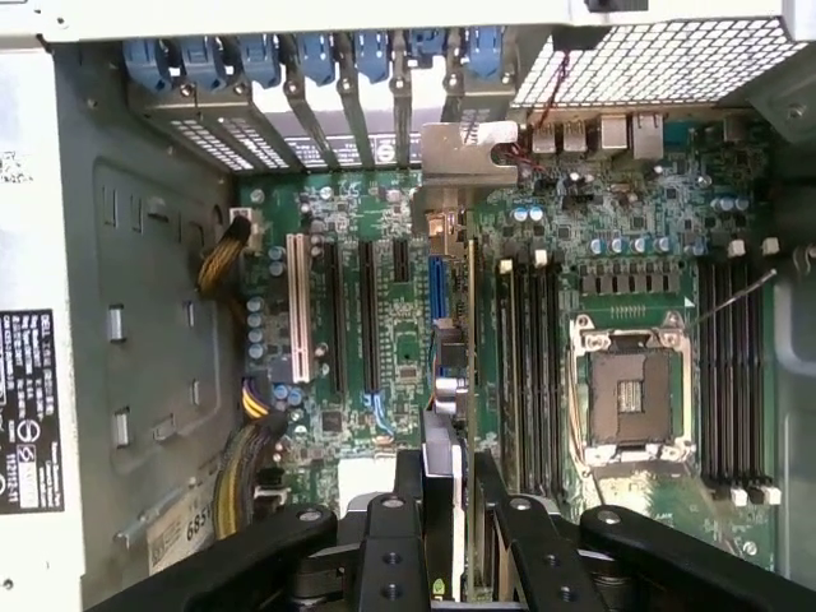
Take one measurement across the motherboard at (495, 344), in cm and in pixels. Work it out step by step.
Physical size ≈ 32.1 cm
Edges: (245, 344), (772, 344)
Size in pixels = 772 - 245 = 527 px
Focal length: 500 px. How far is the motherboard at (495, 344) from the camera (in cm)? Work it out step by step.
Depth = focal length × physical size / size in pixels = 500 × 32.1 / 527 = 30.5 cm
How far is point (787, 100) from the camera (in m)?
0.232
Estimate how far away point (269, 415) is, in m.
0.242
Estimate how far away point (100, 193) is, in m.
0.176
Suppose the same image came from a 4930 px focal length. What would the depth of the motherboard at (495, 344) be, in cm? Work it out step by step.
Depth = focal length × physical size / size in pixels = 4930 × 32.1 / 527 = 300.3 cm
